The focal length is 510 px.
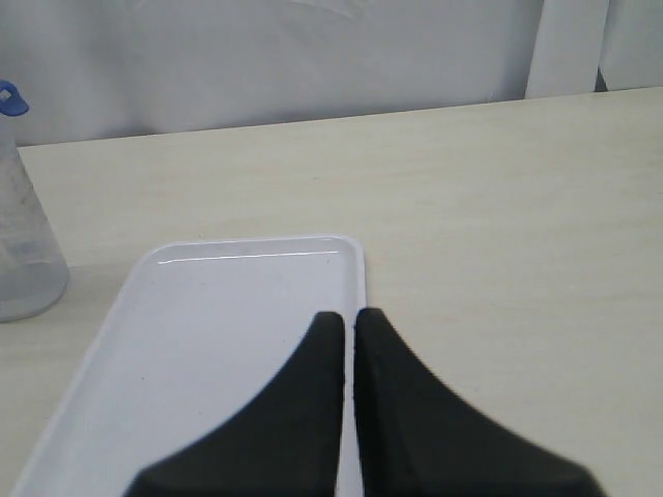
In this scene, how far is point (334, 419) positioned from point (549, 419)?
0.274m

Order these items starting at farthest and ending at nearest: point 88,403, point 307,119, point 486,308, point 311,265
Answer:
point 307,119
point 311,265
point 486,308
point 88,403

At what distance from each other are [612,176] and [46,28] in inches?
26.64

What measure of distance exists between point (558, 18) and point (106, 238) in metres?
0.585

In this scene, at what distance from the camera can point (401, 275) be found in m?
0.418

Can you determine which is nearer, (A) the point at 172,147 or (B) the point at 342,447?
(B) the point at 342,447

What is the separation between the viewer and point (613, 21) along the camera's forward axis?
0.645 m

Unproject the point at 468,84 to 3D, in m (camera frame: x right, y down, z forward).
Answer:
(0.189, -0.196, 0.698)

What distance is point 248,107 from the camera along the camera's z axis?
0.708 meters

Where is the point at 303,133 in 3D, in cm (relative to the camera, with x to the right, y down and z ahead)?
(-3.6, -12.6, 67.7)

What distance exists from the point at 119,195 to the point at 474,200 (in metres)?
0.385

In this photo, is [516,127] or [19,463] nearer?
[19,463]

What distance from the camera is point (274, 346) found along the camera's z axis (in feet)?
1.197

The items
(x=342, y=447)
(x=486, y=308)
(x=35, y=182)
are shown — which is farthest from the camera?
(x=35, y=182)

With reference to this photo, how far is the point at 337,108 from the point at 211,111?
6.84 inches

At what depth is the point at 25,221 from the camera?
0.380 metres

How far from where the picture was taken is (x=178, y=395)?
0.337 metres

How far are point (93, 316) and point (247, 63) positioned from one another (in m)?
0.396

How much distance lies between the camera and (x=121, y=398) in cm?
33.9

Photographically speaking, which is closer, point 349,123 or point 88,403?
point 88,403

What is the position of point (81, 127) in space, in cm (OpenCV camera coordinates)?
(-34.6, -13.9, 71.6)

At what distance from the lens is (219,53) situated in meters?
0.664

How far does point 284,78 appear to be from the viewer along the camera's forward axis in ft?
2.246
